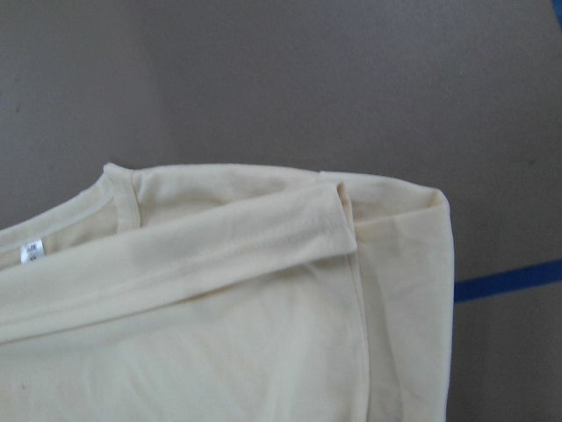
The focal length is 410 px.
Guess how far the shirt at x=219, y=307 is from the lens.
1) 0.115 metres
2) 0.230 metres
2)

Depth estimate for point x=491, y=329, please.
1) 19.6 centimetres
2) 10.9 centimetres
1)

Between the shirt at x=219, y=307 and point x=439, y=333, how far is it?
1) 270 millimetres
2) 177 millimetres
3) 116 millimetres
3)

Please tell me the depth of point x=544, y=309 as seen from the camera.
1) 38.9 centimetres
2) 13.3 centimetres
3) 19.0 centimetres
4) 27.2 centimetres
3)

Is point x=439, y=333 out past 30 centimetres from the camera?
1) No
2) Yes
1)

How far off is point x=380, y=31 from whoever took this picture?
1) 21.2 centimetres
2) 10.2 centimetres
1)

